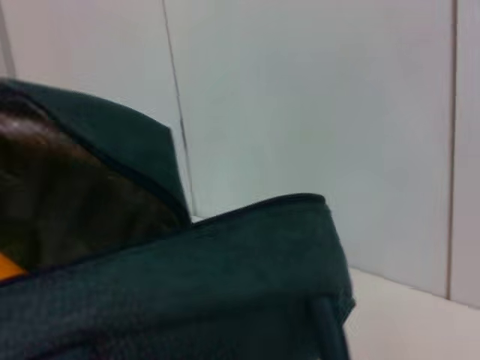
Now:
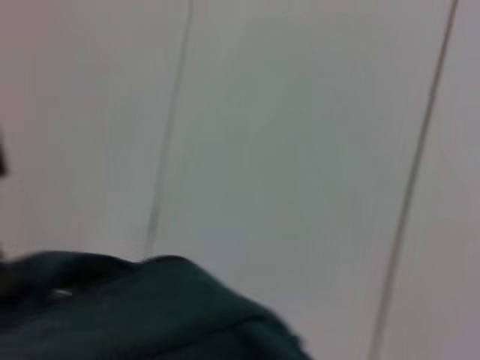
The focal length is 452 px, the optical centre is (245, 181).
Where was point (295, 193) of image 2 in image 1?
[325, 30]
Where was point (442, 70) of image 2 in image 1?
out of view
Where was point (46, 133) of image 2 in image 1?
[76, 85]
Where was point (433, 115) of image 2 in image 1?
out of view
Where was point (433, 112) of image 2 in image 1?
out of view
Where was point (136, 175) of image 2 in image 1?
[162, 90]
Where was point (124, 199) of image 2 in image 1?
[162, 122]
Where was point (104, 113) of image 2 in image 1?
[111, 38]
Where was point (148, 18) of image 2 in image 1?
out of view
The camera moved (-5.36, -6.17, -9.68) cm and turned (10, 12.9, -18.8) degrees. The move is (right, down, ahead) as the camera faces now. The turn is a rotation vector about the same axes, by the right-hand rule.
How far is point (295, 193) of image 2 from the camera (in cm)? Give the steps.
In image 1: (325, 30)
Lens distortion: small
Without the rotation = (325, 30) rotated by (-10, -12.9, 18.8) degrees = (252, 130)
Disparity in y = 130 - 193 = -63 px
Pixels from centre = 130 - 181 = -51 px
Depth = (focal length × move down - pixels from centre × move ahead) / disparity = (452 × (-6.17) - (-51) × (-9.68)) / (-63) = (-2788.84 - 493.68) / (-63) = -3282.52 / (-63) = 52.1 cm
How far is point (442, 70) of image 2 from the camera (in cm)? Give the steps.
In image 1: out of view, so can't triangulate
Depth by eye ≈ 44.3 cm
